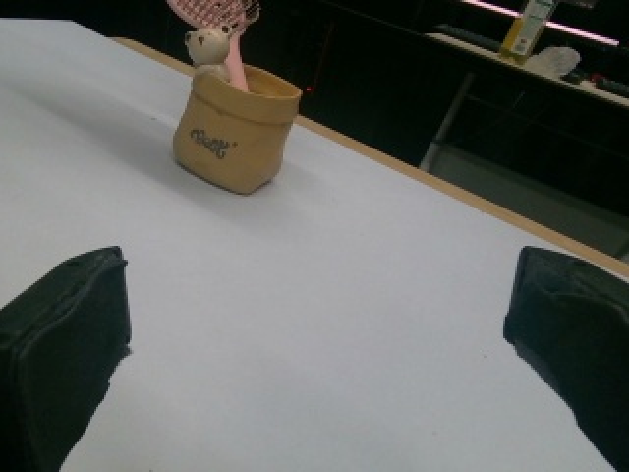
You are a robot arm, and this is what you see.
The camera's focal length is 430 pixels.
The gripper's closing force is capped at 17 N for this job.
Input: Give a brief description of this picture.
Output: A tan sack-shaped pot with a bear figure and a pink item in it stands on a white tabletop, with two dark gripper fingers in the foreground.
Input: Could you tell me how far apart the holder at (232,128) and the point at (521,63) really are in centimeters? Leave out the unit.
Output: 116.2
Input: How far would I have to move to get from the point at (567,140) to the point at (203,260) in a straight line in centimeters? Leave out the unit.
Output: 169.5
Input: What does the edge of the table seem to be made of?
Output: Light-coloured wood
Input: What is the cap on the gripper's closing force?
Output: 17 N
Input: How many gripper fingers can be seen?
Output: There are two gripper fingers.
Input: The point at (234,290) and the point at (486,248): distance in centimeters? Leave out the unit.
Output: 23.5
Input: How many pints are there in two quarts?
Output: Four pints
